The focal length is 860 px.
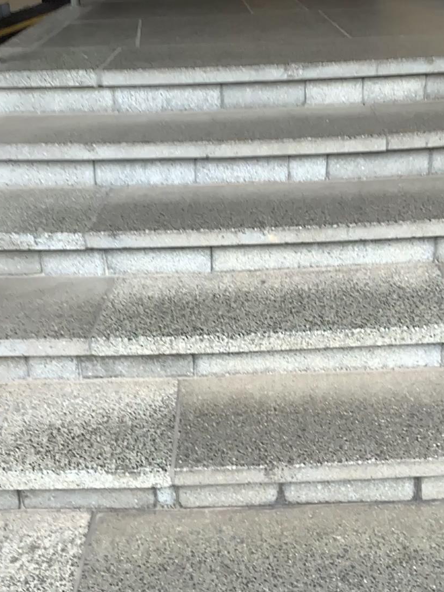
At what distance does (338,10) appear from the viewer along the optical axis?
3.64m

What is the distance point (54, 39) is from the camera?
127 inches

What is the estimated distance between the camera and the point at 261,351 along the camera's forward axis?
2110 millimetres

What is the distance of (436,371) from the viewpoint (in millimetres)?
2083

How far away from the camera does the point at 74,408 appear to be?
2.02m

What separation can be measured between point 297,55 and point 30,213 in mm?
1077

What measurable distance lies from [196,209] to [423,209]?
63 centimetres

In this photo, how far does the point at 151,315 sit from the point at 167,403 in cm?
27

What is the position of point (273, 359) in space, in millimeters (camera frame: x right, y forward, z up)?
(127, 2115, -156)

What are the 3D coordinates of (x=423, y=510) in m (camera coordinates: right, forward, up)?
(0.44, 1.87, -0.47)

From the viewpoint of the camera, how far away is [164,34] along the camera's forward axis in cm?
326

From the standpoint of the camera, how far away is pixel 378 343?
2.09 m

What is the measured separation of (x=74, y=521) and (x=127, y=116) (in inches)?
52.2

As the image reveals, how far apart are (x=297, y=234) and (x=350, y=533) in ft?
2.79

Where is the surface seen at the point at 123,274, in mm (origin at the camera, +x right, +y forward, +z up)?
(-260, 2290, 57)

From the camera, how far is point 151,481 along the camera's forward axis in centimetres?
183

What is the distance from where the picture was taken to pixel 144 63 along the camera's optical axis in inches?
112
